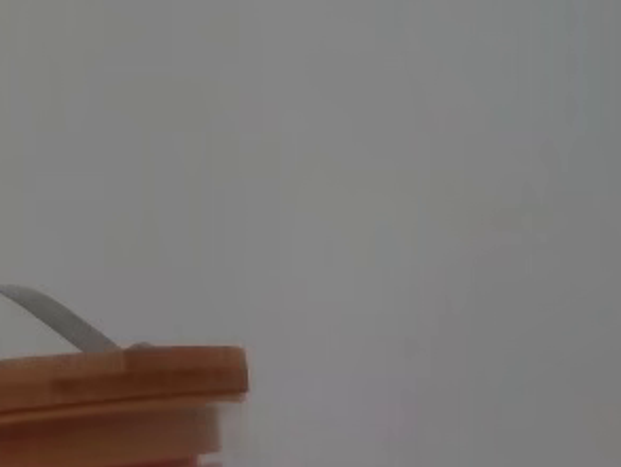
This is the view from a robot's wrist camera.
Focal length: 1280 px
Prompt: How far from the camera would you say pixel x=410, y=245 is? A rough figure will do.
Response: About 19 in.

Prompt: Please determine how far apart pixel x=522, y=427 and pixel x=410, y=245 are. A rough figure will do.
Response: About 3 in.

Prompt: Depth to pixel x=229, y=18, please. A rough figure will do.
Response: About 20 in.

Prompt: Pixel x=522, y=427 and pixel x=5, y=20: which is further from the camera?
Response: Pixel x=5, y=20.

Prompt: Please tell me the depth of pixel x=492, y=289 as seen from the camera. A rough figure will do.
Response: About 18 in.

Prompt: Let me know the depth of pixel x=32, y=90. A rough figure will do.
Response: About 20 in.

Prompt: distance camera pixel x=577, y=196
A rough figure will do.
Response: About 18 in.

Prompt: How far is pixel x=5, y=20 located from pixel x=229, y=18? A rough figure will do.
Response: About 4 in.

